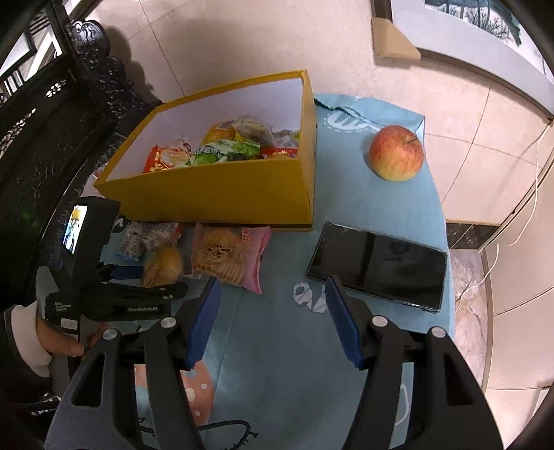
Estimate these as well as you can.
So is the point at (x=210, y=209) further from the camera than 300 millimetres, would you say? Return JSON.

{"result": false}

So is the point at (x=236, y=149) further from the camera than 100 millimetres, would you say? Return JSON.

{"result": true}

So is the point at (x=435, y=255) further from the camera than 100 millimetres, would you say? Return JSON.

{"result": true}

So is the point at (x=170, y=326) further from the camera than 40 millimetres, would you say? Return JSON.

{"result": true}

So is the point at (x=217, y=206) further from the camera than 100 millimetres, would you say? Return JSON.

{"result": true}

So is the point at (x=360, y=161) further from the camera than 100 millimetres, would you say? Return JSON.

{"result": true}

